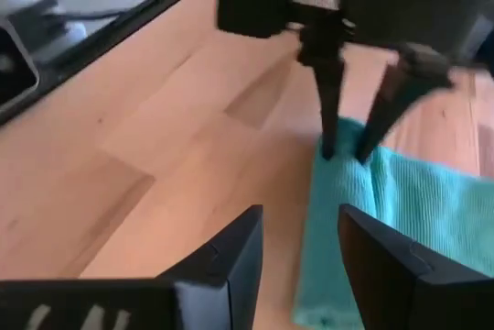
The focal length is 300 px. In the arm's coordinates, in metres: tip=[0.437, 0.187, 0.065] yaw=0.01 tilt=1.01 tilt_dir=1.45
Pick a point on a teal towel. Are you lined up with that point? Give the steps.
Teal towel: pixel (488, 223)
Going straight down, the gripper lands at: (267, 270)
Error right in the image ≈ 0.165 m
Error up in the image ≈ 0.045 m
Image right, in the arm's axes = (cos(yaw), sin(yaw)) = (cos(0.01), sin(0.01)) = (1.000, 0.010)
Image up, in the arm's axes = (-sin(yaw), cos(yaw)) = (-0.010, 1.000)
Move = error right · image right + error up · image up = 0.165 · (1.000, 0.010) + 0.045 · (-0.010, 1.000) = (0.165, 0.047) m
New position = tip + move = (0.437, 0.187) + (0.165, 0.047) = (0.602, 0.234) m
Length of the move = √(0.165² + 0.047²) = 0.172 m
Lined up (within 0.02 m)? 0.172 ≥ 0.02, so no
